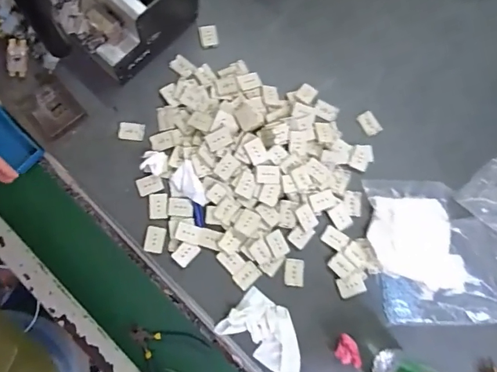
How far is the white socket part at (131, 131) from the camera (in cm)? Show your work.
Edges: (117, 131), (145, 131)
True size ~ 4.4 cm
Size in the image = 145 - 117 = 28 px
Focal length ~ 420 px
Distance = focal length * true size / size in the image = 420 * 4.4 / 28 = 66.0 cm
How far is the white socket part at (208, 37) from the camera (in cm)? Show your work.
Edges: (206, 25), (211, 48)
True size ~ 4.0 cm
Size in the image = sqrt((211 - 206)**2 + (48 - 25)**2) = 24 px
Distance = focal length * true size / size in the image = 420 * 4.0 / 24 = 70.0 cm
